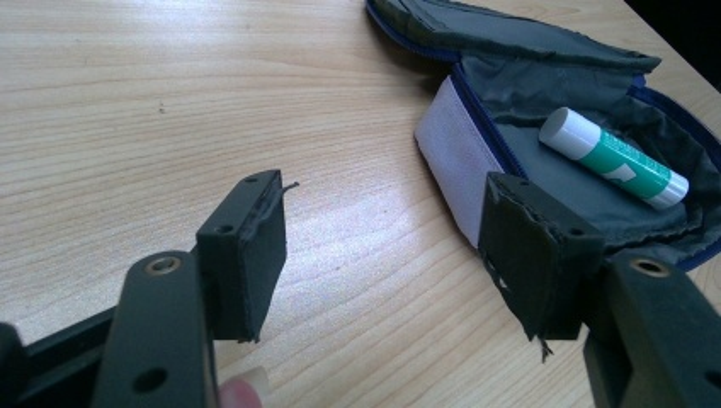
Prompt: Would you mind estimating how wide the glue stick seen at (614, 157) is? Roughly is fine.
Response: 1 inch.

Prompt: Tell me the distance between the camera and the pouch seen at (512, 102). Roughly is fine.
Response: 10 inches.

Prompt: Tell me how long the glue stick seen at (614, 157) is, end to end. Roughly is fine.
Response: 4 inches.

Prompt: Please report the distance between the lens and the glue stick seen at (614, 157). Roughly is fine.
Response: 9 inches.

